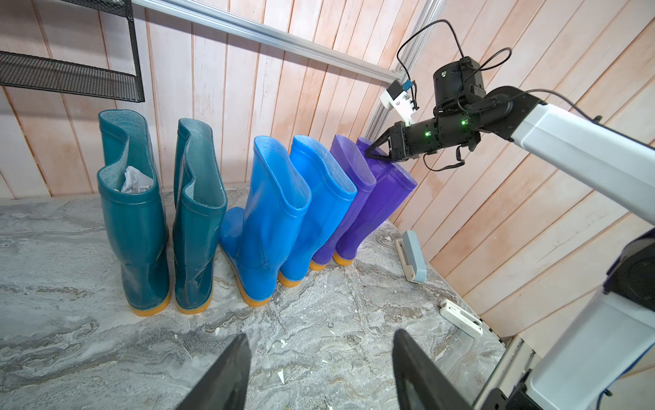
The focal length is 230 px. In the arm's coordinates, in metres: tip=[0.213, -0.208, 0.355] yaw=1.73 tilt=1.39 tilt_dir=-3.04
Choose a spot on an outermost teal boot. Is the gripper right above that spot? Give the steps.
Outermost teal boot: pixel (135, 219)
Going straight down, the gripper lands: below the image
Error right in the image ≈ -0.167 m
Error up in the image ≈ 0.137 m
Image right, in the arm's axes = (cos(yaw), sin(yaw)) = (cos(1.73), sin(1.73)) = (-0.159, 0.987)
Image up, in the arm's axes = (-sin(yaw), cos(yaw)) = (-0.987, -0.159)
Move = error right · image right + error up · image up = -0.167 · (-0.159, 0.987) + 0.137 · (-0.987, -0.159) = (-0.109, -0.187) m
New position = tip + move = (0.213, -0.208) + (-0.109, -0.187) = (0.104, -0.395) m
Distance to move = √((-0.109)² + (-0.187)²) = 0.216 m
Lined up (within 0.02 m)? 0.216 ≥ 0.02, so no
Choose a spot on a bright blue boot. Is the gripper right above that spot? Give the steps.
Bright blue boot: pixel (333, 188)
Going straight down, the gripper lands: below the image
Error right in the image ≈ 0.044 m
Error up in the image ≈ 0.250 m
Image right, in the arm's axes = (cos(yaw), sin(yaw)) = (cos(1.73), sin(1.73)) = (-0.159, 0.987)
Image up, in the arm's axes = (-sin(yaw), cos(yaw)) = (-0.987, -0.159)
Move = error right · image right + error up · image up = 0.044 · (-0.159, 0.987) + 0.250 · (-0.987, -0.159) = (-0.254, 0.004) m
New position = tip + move = (0.213, -0.208) + (-0.254, 0.004) = (-0.041, -0.204) m
Distance to move = √((-0.254)² + 0.004²) = 0.254 m
Lined up (within 0.02 m)? 0.254 ≥ 0.02, so no
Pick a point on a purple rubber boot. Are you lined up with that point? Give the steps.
Purple rubber boot: pixel (344, 150)
Going straight down, the gripper lands: below the image
Error right in the image ≈ 0.068 m
Error up in the image ≈ 0.369 m
Image right, in the arm's axes = (cos(yaw), sin(yaw)) = (cos(1.73), sin(1.73)) = (-0.159, 0.987)
Image up, in the arm's axes = (-sin(yaw), cos(yaw)) = (-0.987, -0.159)
Move = error right · image right + error up · image up = 0.068 · (-0.159, 0.987) + 0.369 · (-0.987, -0.159) = (-0.375, 0.008) m
New position = tip + move = (0.213, -0.208) + (-0.375, 0.008) = (-0.162, -0.200) m
Distance to move = √((-0.375)² + 0.008²) = 0.375 m
Lined up (within 0.02 m)? 0.375 ≥ 0.02, so no
